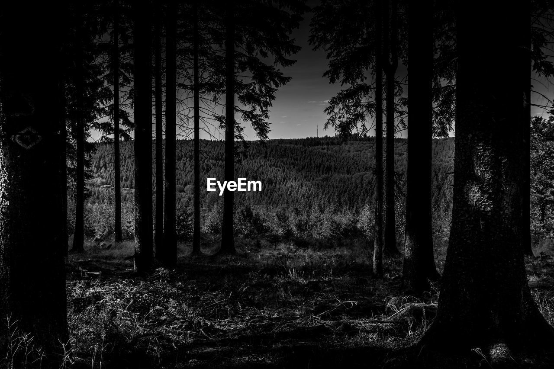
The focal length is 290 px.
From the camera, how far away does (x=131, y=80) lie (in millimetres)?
13633

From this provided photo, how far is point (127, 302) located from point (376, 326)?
12.7ft

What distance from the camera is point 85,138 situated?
13977 millimetres

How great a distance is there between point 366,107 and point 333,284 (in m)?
5.68

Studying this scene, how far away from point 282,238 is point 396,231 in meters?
16.8

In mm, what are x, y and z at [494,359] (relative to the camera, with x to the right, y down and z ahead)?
(2008, 1618, 2689)

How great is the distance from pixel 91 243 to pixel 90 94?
11858 mm

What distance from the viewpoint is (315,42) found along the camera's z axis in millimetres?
9180

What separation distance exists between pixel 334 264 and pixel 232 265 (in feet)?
11.0

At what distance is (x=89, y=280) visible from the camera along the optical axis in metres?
6.12

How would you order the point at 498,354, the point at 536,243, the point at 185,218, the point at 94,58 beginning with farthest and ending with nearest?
the point at 185,218 > the point at 536,243 > the point at 94,58 > the point at 498,354

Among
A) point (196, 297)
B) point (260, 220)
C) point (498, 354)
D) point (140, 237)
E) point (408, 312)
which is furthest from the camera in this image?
point (260, 220)

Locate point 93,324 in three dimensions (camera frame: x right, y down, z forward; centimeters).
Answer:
(-241, 183, 381)

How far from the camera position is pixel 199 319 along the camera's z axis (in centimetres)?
422

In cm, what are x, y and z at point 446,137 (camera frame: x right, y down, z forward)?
(543, -150, 934)

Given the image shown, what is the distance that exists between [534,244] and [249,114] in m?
14.9

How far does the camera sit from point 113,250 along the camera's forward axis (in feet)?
49.1

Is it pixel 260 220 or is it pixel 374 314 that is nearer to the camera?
pixel 374 314

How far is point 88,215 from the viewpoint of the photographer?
3816cm

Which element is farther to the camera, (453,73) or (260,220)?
(260,220)

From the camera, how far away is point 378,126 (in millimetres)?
7527

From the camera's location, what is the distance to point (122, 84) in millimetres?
13641

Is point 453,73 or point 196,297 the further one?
point 453,73
